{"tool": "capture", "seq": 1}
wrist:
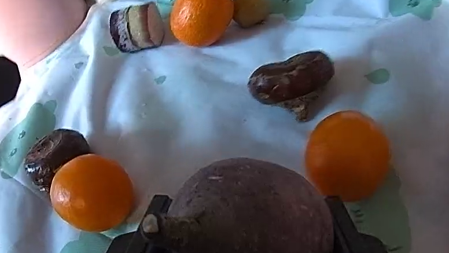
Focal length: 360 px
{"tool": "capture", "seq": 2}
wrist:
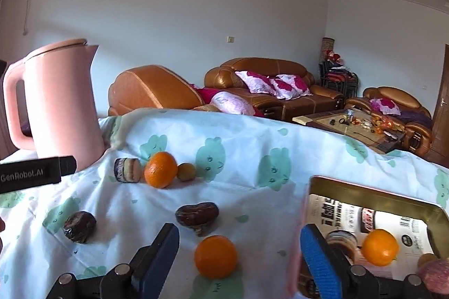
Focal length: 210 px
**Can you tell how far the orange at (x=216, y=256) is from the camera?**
0.154 meters.

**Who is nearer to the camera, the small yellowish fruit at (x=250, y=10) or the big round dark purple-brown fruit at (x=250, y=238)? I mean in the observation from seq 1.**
The big round dark purple-brown fruit.

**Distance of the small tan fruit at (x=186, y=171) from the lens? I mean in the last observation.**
0.274 meters.

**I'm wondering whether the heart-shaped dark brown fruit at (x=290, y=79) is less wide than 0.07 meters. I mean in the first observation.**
Yes.

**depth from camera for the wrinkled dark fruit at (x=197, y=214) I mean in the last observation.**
0.190 meters.

